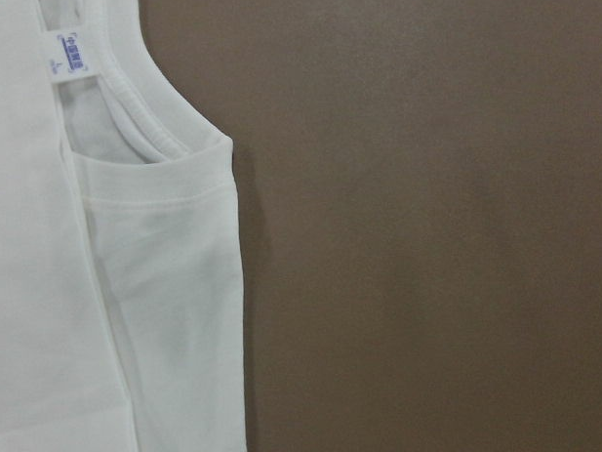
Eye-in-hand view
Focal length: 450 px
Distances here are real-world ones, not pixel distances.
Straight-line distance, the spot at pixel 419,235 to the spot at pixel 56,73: 206 mm.
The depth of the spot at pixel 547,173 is 213 mm.
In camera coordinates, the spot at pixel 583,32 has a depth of 225 mm.
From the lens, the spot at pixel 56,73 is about 239 mm away.
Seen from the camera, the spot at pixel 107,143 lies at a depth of 233 mm.
